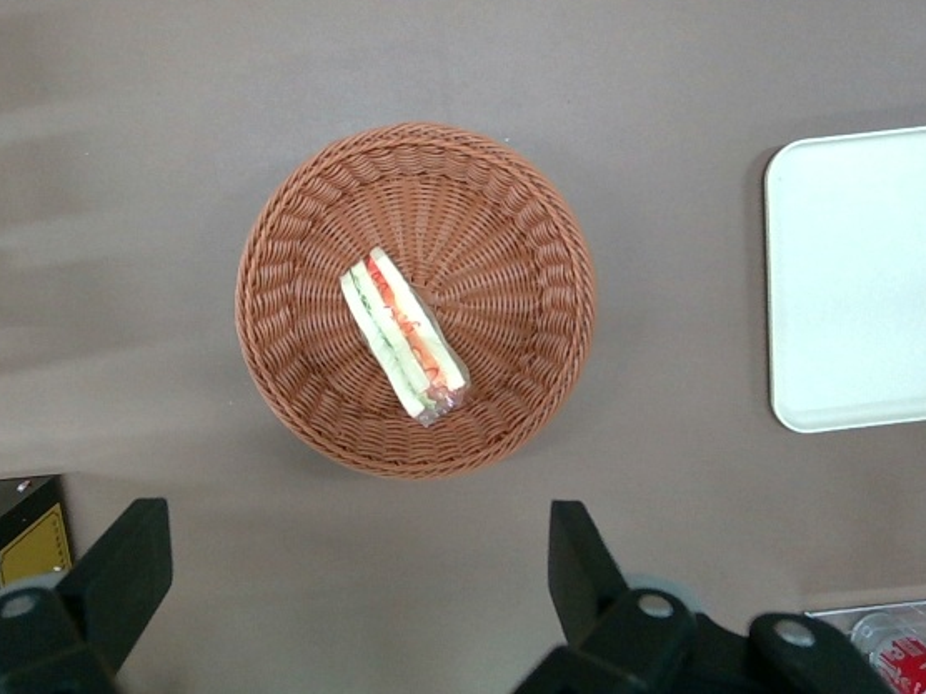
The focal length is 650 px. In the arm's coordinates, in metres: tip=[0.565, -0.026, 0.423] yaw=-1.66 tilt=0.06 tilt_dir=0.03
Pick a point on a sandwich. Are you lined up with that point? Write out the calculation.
Sandwich: at (405, 333)
Going straight down, the gripper lands at: (397, 323)
Error right in the image: about 0.006 m
Error up in the image: about -0.008 m
Image right, in the arm's axes = (cos(yaw), sin(yaw)) = (cos(-1.66), sin(-1.66)) = (-0.089, -0.996)
Image up, in the arm's axes = (-sin(yaw), cos(yaw)) = (0.996, -0.089)
Move = error right * image right + error up * image up = 0.006 * (-0.089, -0.996) + (-0.008) * (0.996, -0.089) = (-0.009, -0.005) m
New position = tip + move = (0.565, -0.026) + (-0.009, -0.005) = (0.556, -0.031) m
Distance to move = sqrt((-0.009)^2 + (-0.005)^2) = 0.010 m
Lined up (within 0.02 m)? 0.010 < 0.02, so yes
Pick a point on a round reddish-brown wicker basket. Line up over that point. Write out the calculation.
Round reddish-brown wicker basket: at (293, 345)
Going straight down, the gripper lands at: (397, 323)
Error right in the image: about -0.094 m
Error up in the image: about -0.028 m
Image right, in the arm's axes = (cos(yaw), sin(yaw)) = (cos(-1.66), sin(-1.66)) = (-0.089, -0.996)
Image up, in the arm's axes = (-sin(yaw), cos(yaw)) = (0.996, -0.089)
Move = error right * image right + error up * image up = -0.094 * (-0.089, -0.996) + (-0.028) * (0.996, -0.089) = (-0.020, 0.096) m
New position = tip + move = (0.565, -0.026) + (-0.020, 0.096) = (0.545, 0.070) m
Distance to move = sqrt((-0.020)^2 + 0.096^2) = 0.098 m
Lined up before the move (within 0.02 m)? 0.098 >= 0.02, so no
